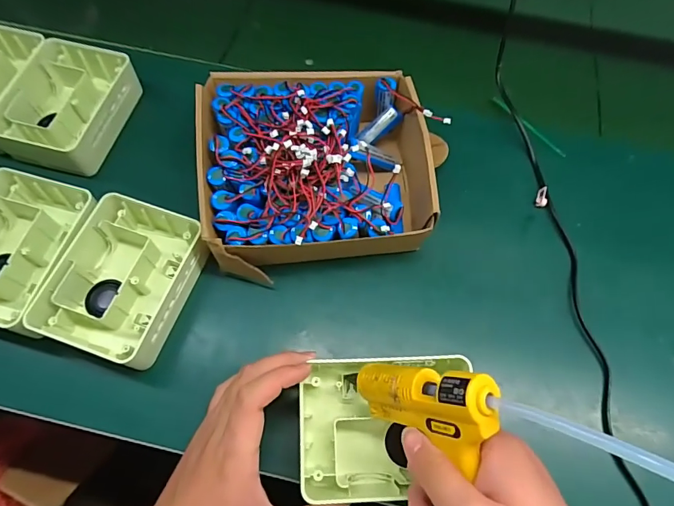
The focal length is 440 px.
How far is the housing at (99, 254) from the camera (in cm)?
41.2
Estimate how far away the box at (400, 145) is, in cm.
45.3
